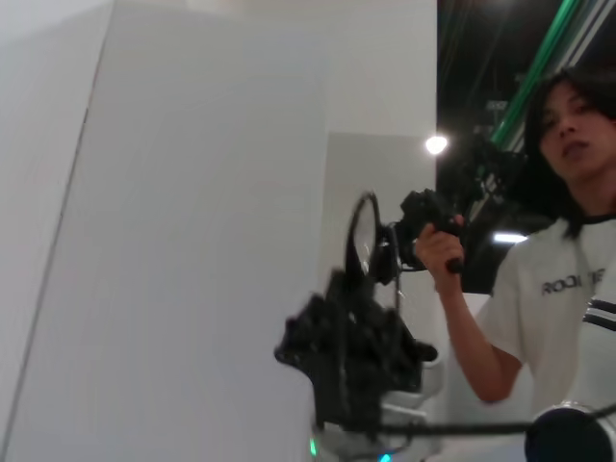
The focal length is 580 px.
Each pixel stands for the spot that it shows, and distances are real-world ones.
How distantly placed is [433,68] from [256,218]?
1.487 m

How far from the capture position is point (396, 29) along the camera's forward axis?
2.265 meters

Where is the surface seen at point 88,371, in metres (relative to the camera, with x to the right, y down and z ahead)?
(-0.301, 0.194, 0.833)

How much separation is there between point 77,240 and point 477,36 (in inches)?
154.95

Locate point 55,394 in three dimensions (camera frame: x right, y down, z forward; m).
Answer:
(-0.340, 0.222, 0.819)

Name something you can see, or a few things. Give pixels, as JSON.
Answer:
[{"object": "person", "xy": [549, 290]}]

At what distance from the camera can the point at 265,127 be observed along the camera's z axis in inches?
39.02

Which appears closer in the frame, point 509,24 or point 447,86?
point 509,24

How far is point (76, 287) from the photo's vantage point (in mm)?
874

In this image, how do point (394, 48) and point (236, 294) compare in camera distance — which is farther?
point (394, 48)

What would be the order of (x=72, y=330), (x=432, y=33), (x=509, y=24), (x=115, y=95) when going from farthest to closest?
(x=509, y=24)
(x=432, y=33)
(x=115, y=95)
(x=72, y=330)

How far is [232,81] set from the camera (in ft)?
3.338

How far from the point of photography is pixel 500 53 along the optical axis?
4308 mm

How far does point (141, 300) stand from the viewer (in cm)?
87.3

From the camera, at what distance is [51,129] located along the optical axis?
0.864m

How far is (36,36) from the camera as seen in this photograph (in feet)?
2.646

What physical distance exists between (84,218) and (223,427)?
0.382m

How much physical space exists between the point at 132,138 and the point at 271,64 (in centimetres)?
27.5
